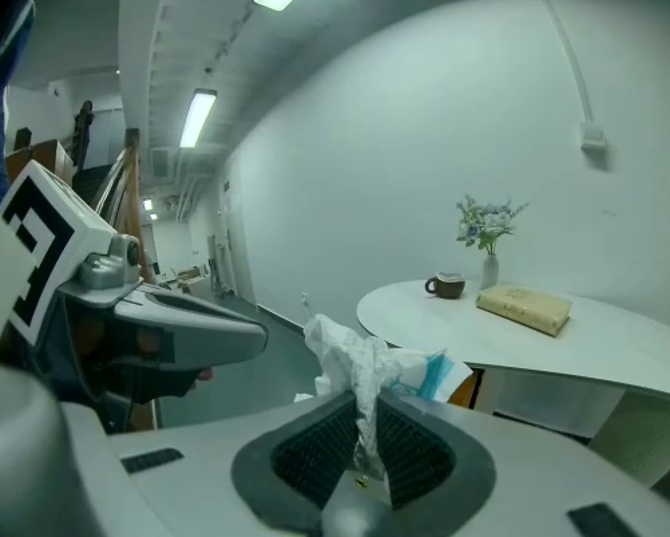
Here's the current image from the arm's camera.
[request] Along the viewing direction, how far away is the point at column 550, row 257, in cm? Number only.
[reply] 51.1
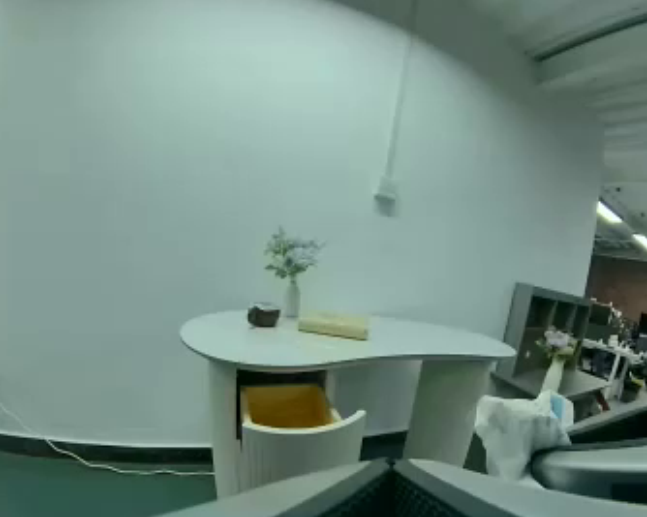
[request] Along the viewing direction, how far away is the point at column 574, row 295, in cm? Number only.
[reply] 180.3
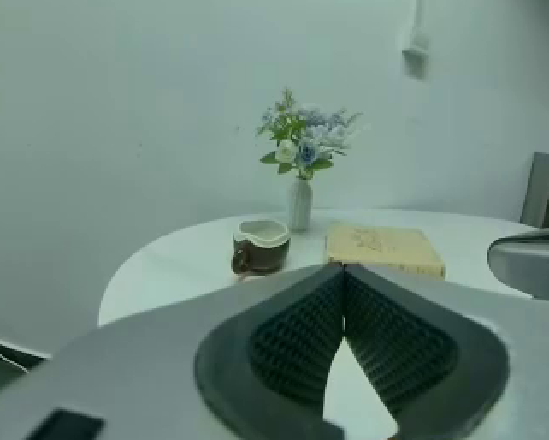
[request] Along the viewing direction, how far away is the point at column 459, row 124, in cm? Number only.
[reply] 79.1
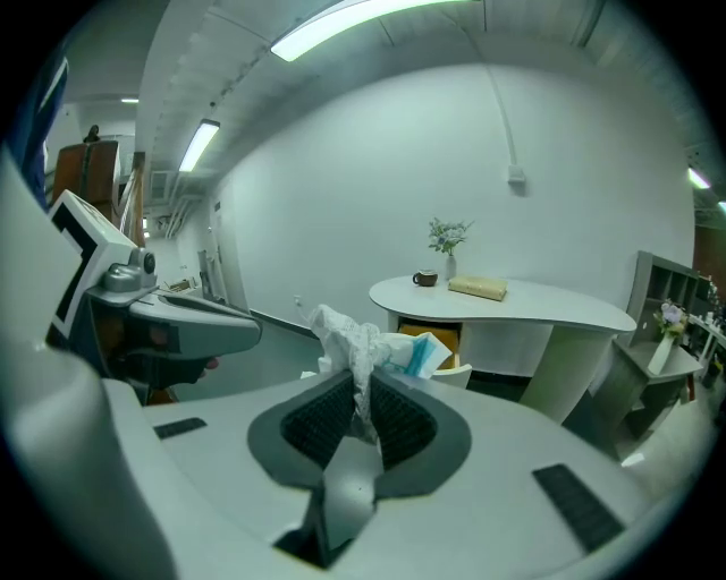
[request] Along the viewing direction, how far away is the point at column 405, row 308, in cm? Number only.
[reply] 56.6
